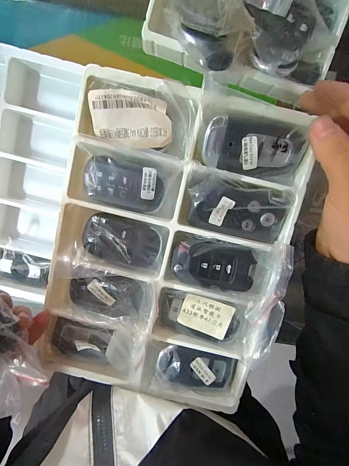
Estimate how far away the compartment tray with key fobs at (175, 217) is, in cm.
19.2
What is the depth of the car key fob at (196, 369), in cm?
21.1
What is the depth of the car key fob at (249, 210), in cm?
18.6
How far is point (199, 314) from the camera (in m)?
0.197
